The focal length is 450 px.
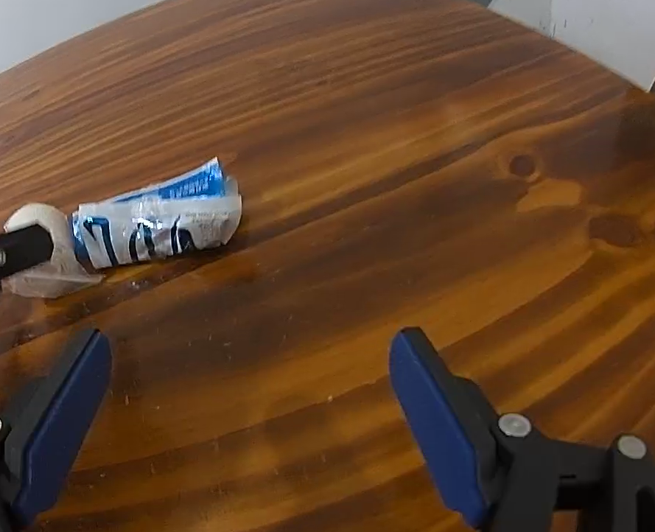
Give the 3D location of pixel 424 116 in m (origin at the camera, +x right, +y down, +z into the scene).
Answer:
(0.062, -0.090, 0.266)

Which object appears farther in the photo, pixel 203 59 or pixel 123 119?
pixel 203 59

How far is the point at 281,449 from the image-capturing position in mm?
149

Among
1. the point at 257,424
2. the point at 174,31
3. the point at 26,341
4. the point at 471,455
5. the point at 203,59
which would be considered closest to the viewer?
the point at 471,455

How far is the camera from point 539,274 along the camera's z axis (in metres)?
0.180

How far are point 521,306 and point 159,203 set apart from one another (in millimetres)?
166

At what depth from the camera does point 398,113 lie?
0.887ft

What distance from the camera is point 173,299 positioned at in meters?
0.198

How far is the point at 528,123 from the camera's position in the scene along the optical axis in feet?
0.813

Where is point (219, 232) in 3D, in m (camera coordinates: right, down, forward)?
(-0.049, -0.015, 0.200)

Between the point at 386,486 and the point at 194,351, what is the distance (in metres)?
0.093

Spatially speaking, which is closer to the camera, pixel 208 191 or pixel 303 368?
pixel 303 368

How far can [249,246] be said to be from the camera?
21.4cm

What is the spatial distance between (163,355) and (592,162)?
0.239 m

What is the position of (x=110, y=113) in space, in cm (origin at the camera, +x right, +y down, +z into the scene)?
(-18.3, -12.9, 33.8)

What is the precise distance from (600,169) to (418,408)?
7.59 inches

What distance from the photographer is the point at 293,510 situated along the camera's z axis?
5.28 inches

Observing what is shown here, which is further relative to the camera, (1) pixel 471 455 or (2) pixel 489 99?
(2) pixel 489 99

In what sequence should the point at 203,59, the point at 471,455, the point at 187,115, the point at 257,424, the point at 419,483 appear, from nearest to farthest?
the point at 471,455 → the point at 419,483 → the point at 257,424 → the point at 187,115 → the point at 203,59

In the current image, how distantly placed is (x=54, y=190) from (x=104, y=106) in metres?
0.119

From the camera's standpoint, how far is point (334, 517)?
0.430ft

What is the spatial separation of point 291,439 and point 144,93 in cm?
32.9

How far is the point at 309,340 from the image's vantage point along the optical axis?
6.94 inches
